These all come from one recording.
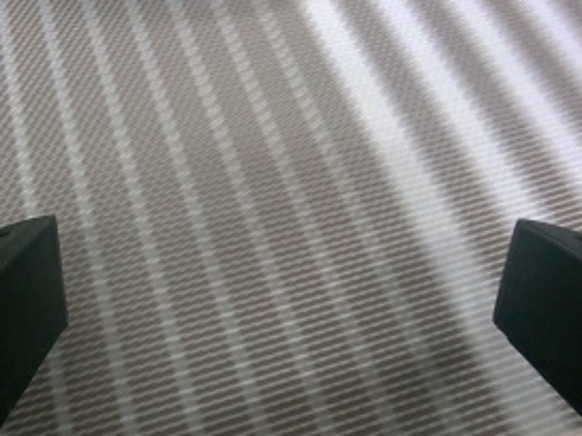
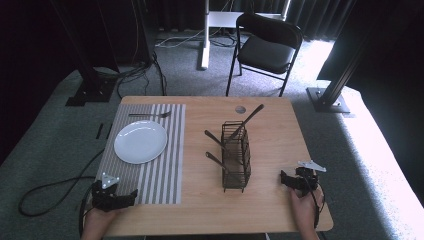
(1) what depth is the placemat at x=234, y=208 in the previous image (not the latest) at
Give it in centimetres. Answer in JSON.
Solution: {"value_cm": 13.8}
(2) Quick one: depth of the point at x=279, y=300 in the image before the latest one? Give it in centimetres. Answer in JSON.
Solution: {"value_cm": 12.8}
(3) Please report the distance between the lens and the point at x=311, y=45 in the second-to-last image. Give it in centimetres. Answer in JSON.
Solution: {"value_cm": 16.7}
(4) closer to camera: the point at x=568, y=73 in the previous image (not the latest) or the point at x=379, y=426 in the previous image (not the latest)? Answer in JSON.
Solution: {"value": "point at x=379, y=426 in the previous image (not the latest)"}
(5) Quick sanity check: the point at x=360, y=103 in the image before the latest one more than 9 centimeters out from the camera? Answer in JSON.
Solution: {"value": true}
